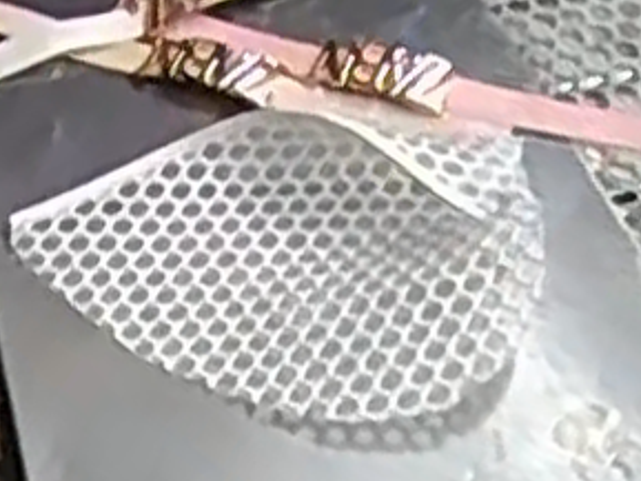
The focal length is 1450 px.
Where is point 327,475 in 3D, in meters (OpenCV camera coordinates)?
(0.002, 0.082, 0.509)

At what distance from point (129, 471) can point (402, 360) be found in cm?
10.4

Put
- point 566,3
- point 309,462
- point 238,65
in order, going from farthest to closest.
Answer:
point 566,3 → point 238,65 → point 309,462

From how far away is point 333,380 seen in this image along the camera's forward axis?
51.9 centimetres

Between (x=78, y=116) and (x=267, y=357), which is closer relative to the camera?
(x=267, y=357)

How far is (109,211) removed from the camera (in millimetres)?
568

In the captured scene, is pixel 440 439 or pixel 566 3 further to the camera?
pixel 566 3

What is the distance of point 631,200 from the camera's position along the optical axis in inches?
24.40

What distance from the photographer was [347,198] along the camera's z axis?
22.66 inches

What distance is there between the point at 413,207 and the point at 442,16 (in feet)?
0.493

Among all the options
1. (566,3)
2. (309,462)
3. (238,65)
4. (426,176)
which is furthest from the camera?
(566,3)

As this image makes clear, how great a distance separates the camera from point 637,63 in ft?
2.237

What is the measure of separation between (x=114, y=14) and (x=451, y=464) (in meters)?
0.267

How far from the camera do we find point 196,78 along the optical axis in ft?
2.060

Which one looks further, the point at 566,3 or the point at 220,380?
the point at 566,3

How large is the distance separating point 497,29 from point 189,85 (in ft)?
0.504

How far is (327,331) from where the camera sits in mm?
534

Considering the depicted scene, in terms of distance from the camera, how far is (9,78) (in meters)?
0.618

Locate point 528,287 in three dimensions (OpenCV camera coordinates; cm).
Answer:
(7.4, 1.7, 53.3)

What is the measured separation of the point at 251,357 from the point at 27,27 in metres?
0.203

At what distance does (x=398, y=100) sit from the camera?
61.3 centimetres

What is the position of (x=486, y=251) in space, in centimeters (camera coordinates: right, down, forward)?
(6.1, 0.4, 54.4)

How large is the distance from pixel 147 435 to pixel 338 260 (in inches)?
4.01
